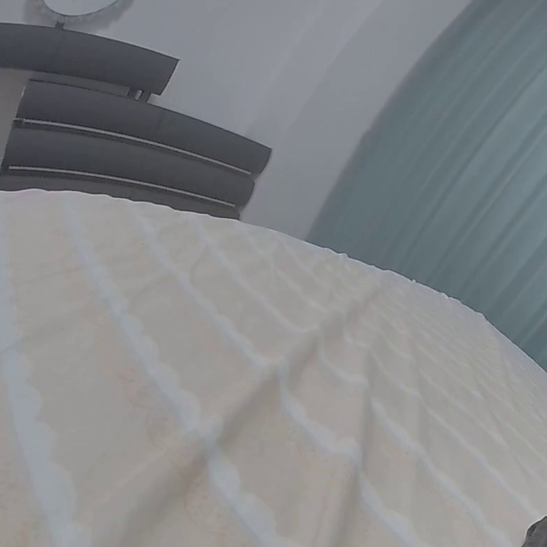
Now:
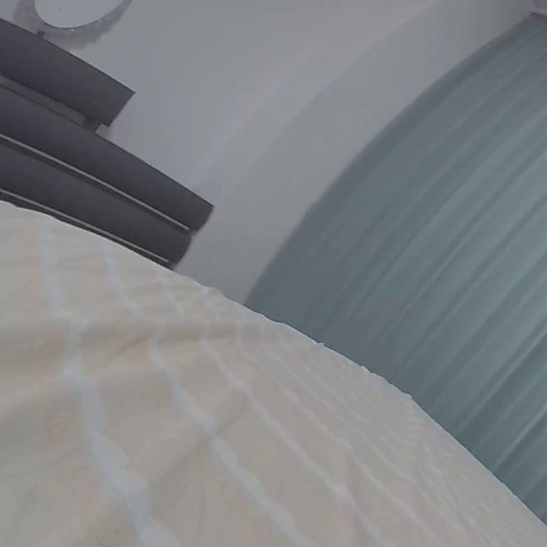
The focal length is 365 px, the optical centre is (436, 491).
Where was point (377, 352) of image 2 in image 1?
[446, 271]
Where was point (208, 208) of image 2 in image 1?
[267, 152]
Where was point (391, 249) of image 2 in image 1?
[449, 171]
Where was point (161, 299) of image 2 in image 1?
[333, 275]
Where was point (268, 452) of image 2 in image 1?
[442, 374]
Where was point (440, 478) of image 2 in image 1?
[521, 384]
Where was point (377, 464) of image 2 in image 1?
[486, 377]
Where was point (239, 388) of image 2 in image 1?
[408, 336]
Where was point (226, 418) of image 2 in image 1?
[417, 357]
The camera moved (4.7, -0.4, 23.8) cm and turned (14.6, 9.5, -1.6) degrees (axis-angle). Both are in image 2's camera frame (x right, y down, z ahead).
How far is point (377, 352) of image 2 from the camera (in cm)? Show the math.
Same point in image 1: (446, 271)
Lens distortion: too large to triangulate
Estimated depth ~ 158.2 cm
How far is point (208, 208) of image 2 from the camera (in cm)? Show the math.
Same point in image 1: (267, 152)
Lens distortion: too large to triangulate
Estimated depth ~ 126.8 cm
